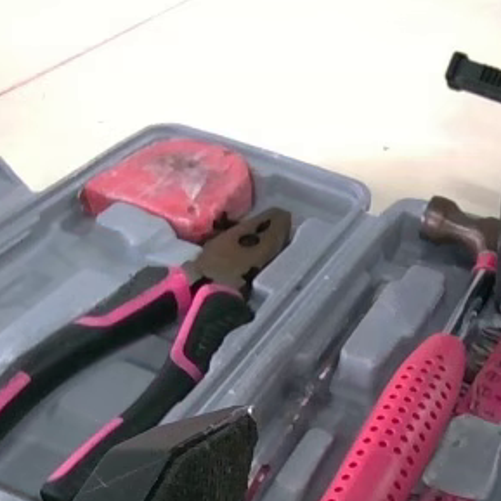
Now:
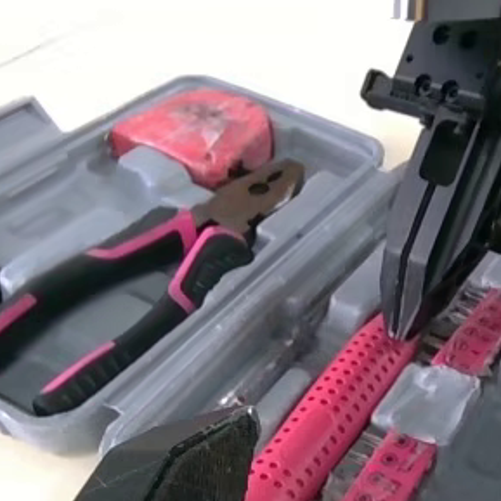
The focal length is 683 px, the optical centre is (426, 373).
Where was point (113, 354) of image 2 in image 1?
[121, 430]
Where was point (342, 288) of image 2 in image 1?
[351, 340]
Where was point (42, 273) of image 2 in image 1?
[32, 347]
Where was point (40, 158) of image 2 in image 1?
[12, 222]
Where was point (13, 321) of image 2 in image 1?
[7, 403]
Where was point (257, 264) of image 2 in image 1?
[260, 321]
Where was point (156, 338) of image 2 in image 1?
[164, 409]
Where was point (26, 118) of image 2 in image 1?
out of view
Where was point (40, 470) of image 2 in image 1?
out of view
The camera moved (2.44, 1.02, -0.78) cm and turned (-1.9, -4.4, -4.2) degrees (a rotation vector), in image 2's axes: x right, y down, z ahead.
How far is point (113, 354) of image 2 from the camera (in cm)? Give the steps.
Match in image 1: (121, 430)
Lens distortion: small
With the camera's turn undone = (121, 430) rotated by (1.9, 4.4, 4.2) degrees = (180, 386)
Shift in x = 180 - 113 = 67 px
Pixels from centre = 180 - 426 = -246 px
Depth = (focal length * move right - pixels from centre * move ahead) / shift = (683 * 2.44 - (-246) * (-0.78)) / 67 = (1666.52 - 191.88) / 67 = 1474.64 / 67 = 22.0 cm
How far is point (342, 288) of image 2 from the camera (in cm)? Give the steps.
Match in image 1: (351, 340)
Lens distortion: small
With the camera's turn undone = (351, 340) rotated by (1.9, 4.4, 4.2) degrees = (407, 314)
Shift in x = 407 - 342 = 65 px
Pixels from centre = 407 - 426 = -19 px
Depth = (focal length * move right - pixels from centre * move ahead) / shift = (683 * 2.44 - (-19) * (-0.78)) / 65 = (1666.52 - 14.82) / 65 = 1651.7 / 65 = 25.4 cm
